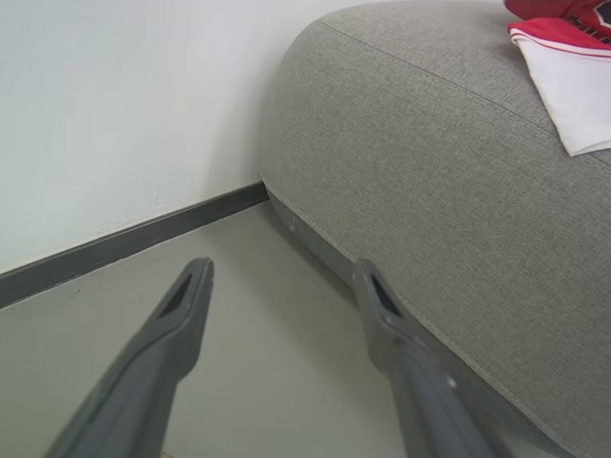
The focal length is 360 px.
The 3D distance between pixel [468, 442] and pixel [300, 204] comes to 42 cm.
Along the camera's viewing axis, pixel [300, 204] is 47 cm out.
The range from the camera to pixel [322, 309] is 52 cm.
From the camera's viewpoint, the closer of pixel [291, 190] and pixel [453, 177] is pixel [453, 177].
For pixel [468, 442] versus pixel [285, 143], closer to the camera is pixel [468, 442].
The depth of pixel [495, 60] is 33 cm.
